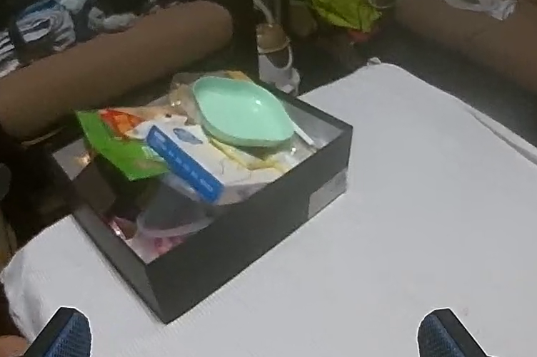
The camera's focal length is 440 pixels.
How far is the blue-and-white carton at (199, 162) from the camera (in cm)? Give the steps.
True span ≈ 13.8 cm
Endpoints: (146, 141), (260, 187)
Span in the image = √((260 − 146)² + (187 − 141)²) = 123 px
Depth = focal length × true span ÷ span in the image = 440 × 13.8 ÷ 123 = 49.4 cm
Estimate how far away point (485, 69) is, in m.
1.154
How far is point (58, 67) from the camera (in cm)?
98.8
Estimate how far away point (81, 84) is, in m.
0.998
